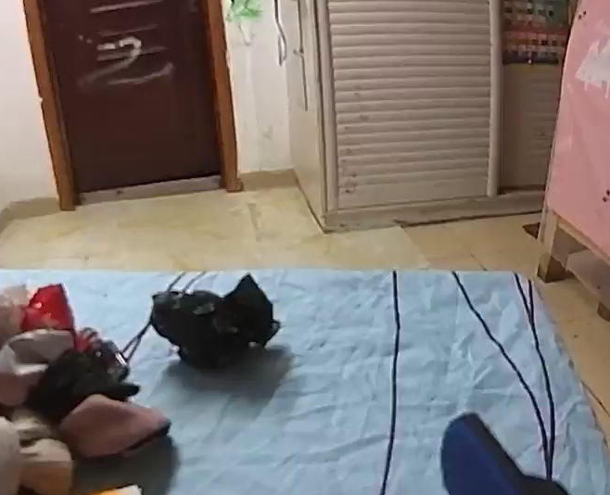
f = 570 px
The depth of pixel column 227, row 245 is two hundred twenty-four centimetres.
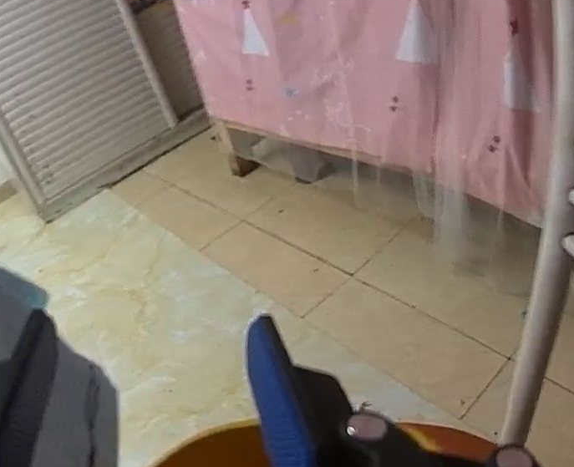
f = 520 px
The depth of pixel column 482, row 134 is one hundred four centimetres.
